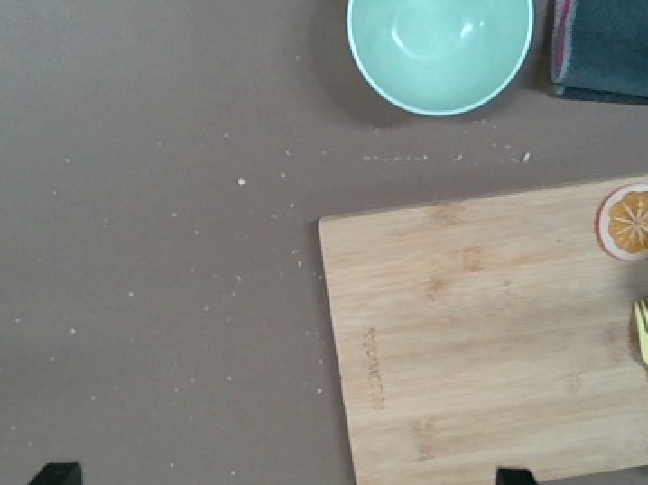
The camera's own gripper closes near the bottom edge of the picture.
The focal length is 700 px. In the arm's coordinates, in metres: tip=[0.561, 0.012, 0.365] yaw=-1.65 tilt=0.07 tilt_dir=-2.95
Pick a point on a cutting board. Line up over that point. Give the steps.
Cutting board: at (488, 343)
Going straight down, the gripper lands at: (313, 219)
Offset right in the picture ~ 0.132 m
Offset up in the picture ~ -0.096 m
Picture right, in the arm's axes = (cos(yaw), sin(yaw)) = (cos(-1.65), sin(-1.65)) = (-0.079, -0.997)
Picture up, in the arm's axes = (-sin(yaw), cos(yaw)) = (0.997, -0.079)
Move = offset right * picture right + offset up * picture up = 0.132 * (-0.079, -0.997) + (-0.096) * (0.997, -0.079) = (-0.106, -0.124) m
New position = tip + move = (0.561, 0.012) + (-0.106, -0.124) = (0.455, -0.112) m
Length of the move = sqrt((-0.106)**2 + (-0.124)**2) = 0.163 m
Lined up already (within 0.02 m)? 0.163 >= 0.02, so no
